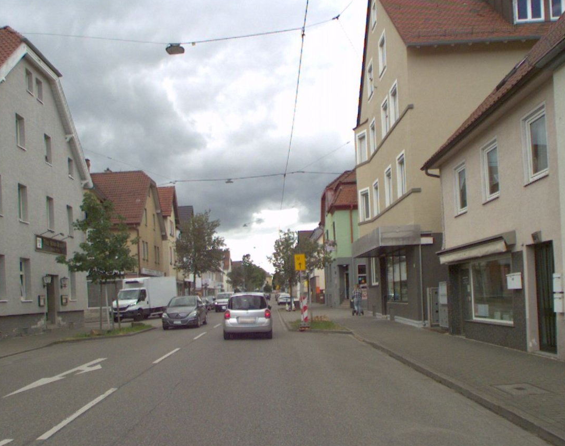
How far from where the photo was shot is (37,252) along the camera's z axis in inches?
870

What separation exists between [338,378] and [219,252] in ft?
124

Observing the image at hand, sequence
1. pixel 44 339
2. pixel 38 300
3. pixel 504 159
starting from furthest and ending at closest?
pixel 38 300, pixel 44 339, pixel 504 159

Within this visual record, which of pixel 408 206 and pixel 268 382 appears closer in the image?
pixel 268 382

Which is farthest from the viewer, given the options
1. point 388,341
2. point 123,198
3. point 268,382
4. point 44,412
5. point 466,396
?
point 123,198

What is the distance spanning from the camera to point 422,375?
8931 millimetres

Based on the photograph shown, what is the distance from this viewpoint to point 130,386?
786 cm

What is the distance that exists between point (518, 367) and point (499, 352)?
2.05 metres

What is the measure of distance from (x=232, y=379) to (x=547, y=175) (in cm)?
693

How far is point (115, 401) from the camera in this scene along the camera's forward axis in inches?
262

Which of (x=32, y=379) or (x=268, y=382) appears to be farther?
(x=32, y=379)

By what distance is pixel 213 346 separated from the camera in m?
14.1

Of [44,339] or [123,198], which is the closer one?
[44,339]

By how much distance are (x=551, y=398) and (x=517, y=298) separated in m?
5.06

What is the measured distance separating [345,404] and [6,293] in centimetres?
1717

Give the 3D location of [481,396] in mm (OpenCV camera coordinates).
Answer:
(2657, 2336, 6879)

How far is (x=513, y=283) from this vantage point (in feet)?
36.3

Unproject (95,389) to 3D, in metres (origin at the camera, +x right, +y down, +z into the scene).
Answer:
(-3.05, 2.64, 7.68)

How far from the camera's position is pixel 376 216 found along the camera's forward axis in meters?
25.2

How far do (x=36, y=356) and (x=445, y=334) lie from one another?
38.2 feet

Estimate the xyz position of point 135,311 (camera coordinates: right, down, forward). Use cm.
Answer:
(-973, 580, 3216)

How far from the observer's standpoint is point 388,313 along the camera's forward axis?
22.9 metres

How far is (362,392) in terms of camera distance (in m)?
7.31
